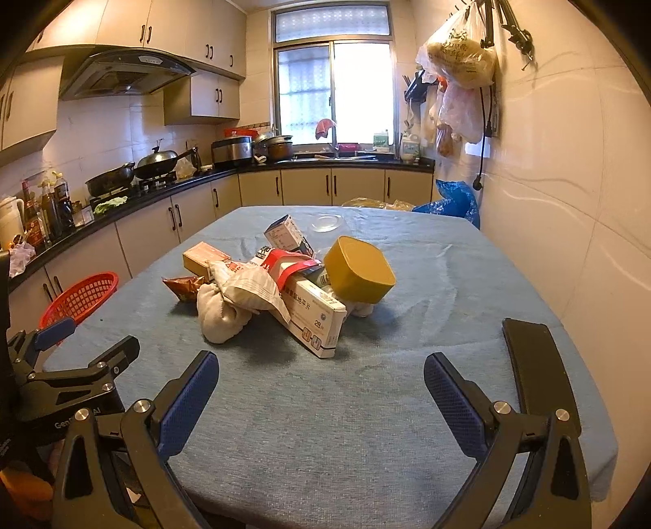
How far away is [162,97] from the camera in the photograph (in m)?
1.247

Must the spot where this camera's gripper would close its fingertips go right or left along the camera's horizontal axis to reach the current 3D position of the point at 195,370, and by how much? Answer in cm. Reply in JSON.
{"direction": "left", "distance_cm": 5.1}

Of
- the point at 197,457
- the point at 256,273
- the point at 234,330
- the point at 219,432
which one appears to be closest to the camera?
the point at 197,457

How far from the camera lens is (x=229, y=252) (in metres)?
0.440

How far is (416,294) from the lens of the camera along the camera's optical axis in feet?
1.008

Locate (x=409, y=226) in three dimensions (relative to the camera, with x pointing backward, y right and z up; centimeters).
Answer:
(-54.7, 20.9, 12.7)

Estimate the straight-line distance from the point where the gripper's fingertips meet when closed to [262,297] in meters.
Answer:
0.084

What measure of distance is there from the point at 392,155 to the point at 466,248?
175.5 cm

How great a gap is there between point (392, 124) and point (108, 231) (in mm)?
2212

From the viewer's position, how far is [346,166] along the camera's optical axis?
1.563 meters

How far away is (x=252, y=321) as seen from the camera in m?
0.266

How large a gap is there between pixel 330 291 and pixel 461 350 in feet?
0.480

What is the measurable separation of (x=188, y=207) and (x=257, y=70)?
163.6cm

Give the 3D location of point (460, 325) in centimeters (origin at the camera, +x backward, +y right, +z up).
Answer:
(-24.7, 15.9, -5.1)

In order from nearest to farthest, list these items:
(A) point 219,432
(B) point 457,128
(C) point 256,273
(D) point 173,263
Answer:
1. (A) point 219,432
2. (C) point 256,273
3. (D) point 173,263
4. (B) point 457,128

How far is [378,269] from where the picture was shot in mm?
239

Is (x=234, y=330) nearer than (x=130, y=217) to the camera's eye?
Yes

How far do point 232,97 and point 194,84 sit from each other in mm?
572

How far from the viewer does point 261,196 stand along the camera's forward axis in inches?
69.93

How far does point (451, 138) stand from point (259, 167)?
131.2cm

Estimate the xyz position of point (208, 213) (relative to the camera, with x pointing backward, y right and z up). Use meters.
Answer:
(-1.448, -0.720, 0.429)

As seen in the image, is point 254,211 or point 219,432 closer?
point 219,432

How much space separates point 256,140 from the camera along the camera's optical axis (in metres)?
1.861

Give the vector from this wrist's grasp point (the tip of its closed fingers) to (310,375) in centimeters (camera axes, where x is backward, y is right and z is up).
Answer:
(-7.3, -1.0, -4.4)

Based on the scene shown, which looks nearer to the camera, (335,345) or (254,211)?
(335,345)

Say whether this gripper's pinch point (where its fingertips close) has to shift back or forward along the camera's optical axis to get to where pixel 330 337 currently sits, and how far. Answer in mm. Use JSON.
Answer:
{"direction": "forward", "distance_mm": 82}

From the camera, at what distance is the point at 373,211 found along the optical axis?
2.125 feet
